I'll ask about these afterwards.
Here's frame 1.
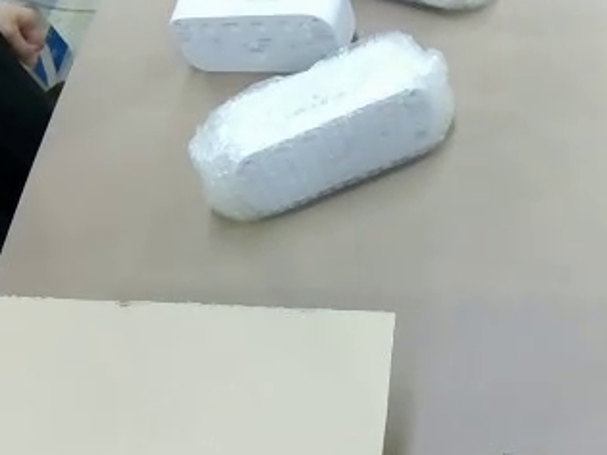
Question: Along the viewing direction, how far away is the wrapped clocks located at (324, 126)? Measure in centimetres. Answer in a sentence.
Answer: I'd say 42.6 centimetres.

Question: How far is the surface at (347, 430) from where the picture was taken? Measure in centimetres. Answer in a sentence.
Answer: The camera is 29.2 centimetres from the surface at (347, 430).

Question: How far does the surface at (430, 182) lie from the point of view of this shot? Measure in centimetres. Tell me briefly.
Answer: Roughly 47.4 centimetres from the viewpoint.

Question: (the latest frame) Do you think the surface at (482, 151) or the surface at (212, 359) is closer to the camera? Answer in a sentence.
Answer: It's the surface at (212, 359).

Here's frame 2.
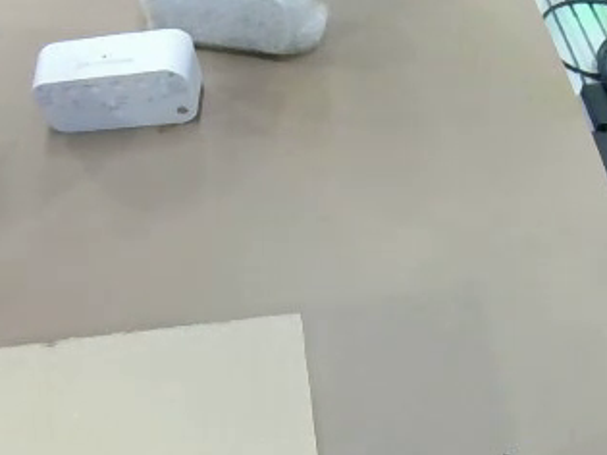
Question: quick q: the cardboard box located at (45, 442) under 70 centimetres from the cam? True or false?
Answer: True.

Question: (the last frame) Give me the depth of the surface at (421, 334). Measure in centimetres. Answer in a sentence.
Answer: It's about 47.7 centimetres away.

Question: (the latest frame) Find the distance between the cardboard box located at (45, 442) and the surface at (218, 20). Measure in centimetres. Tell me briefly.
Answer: 39.8 centimetres or so.

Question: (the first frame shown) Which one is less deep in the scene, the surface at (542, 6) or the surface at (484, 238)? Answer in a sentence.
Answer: The surface at (484, 238) sits closer.

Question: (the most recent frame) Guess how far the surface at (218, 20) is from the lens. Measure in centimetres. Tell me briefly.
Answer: Somewhere near 59.5 centimetres.

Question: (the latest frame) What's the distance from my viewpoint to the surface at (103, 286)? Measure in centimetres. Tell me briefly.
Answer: Roughly 51.3 centimetres.

